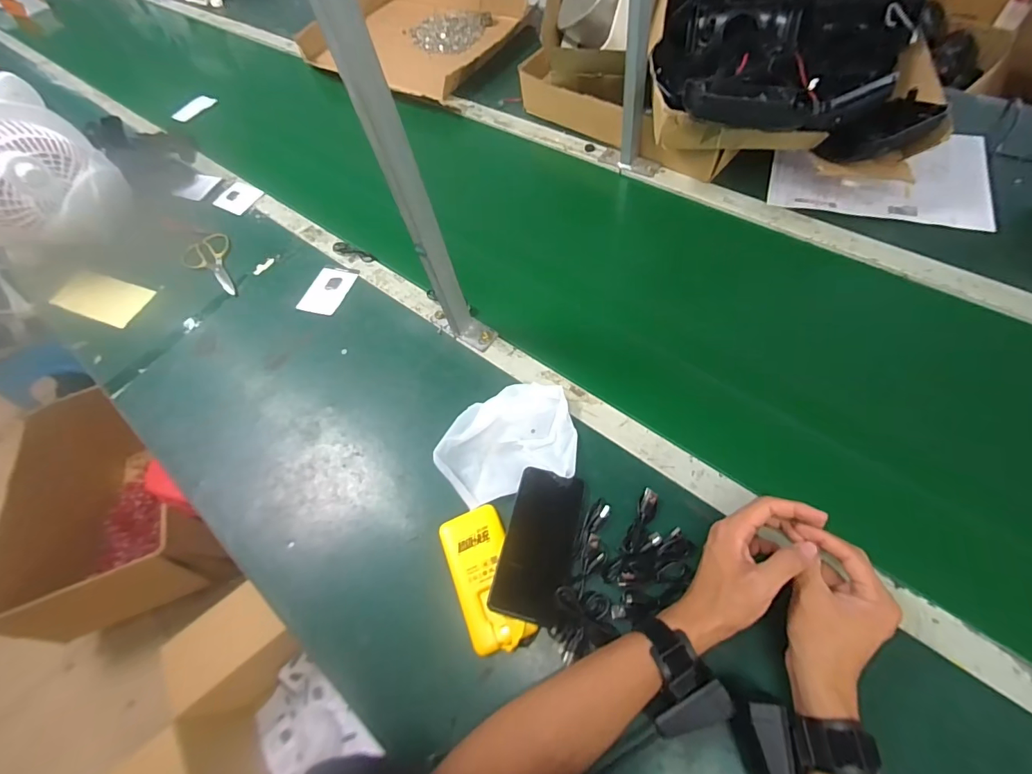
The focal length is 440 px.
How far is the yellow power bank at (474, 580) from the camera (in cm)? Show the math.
Opposite edges: (463, 514), (510, 652)
Physical span parallel to the image plane ≈ 15.9 cm
Span in the image = √((510 - 463)² + (652 - 514)²) = 146 px
Distance from the camera = focal length · physical span / span in the image = 440 · 15.9 / 146 = 47.9 cm
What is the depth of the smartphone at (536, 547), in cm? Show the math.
Opposite edges: (560, 476), (520, 620)
Physical span parallel to the image plane ≈ 16.4 cm
Span in the image = √((560 - 520)² + (620 - 476)²) = 149 px
Distance from the camera = focal length · physical span / span in the image = 440 · 16.4 / 149 = 48.4 cm
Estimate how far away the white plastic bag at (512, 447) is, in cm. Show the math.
Opposite edges: (434, 464), (572, 420)
Physical span parallel to the image plane ≈ 18.1 cm
Span in the image = √((572 - 434)² + (464 - 420)²) = 145 px
Distance from the camera = focal length · physical span / span in the image = 440 · 18.1 / 145 = 54.9 cm
